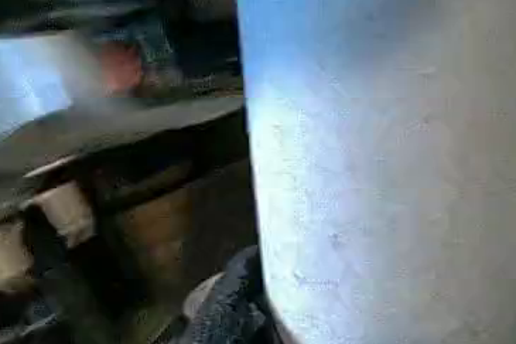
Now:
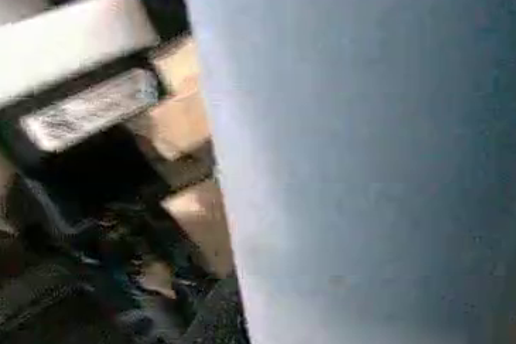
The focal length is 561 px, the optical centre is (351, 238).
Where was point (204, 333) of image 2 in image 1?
on the gripper
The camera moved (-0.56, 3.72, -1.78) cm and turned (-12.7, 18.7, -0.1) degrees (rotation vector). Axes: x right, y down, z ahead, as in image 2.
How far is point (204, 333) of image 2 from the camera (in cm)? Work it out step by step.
Same point in image 1: it moves with the camera, so can't triangulate
Estimated depth ≈ 8.4 cm
